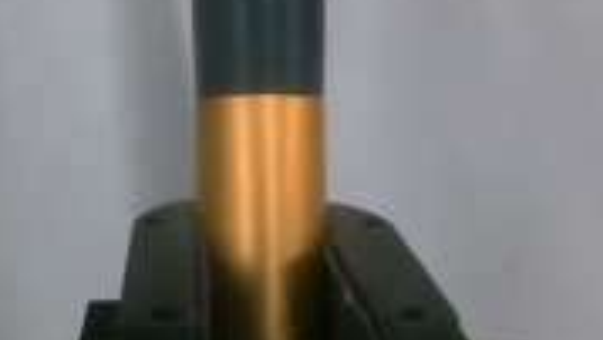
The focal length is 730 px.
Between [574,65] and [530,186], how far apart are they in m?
0.031

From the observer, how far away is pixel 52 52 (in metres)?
0.170

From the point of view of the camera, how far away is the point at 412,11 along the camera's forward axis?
0.179 m

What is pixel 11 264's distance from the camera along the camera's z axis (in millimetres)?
151

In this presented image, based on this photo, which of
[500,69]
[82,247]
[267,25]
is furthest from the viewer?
[500,69]

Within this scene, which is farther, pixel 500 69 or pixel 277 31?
pixel 500 69

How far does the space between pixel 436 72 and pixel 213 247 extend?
10.7 cm

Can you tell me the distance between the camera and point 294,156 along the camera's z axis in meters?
0.077

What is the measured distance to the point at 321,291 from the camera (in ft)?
0.262

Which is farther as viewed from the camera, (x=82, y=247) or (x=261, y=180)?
(x=82, y=247)

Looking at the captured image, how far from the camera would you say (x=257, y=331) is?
7.8 cm

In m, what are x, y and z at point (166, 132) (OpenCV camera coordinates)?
(-0.031, -0.008, 0.165)

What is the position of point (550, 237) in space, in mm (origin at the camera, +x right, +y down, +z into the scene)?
(51, 14, 162)

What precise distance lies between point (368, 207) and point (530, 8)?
6.2 cm

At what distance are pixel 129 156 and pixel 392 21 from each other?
2.70 inches

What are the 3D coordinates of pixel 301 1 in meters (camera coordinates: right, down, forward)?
(0.000, -0.017, 0.077)

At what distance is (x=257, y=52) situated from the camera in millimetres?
75

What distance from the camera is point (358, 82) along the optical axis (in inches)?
6.76

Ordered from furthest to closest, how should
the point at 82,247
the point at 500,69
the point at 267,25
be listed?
the point at 500,69 > the point at 82,247 > the point at 267,25

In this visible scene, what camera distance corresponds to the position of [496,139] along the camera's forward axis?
16.9 cm

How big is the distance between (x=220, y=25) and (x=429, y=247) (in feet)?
0.314

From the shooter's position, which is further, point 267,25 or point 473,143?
point 473,143
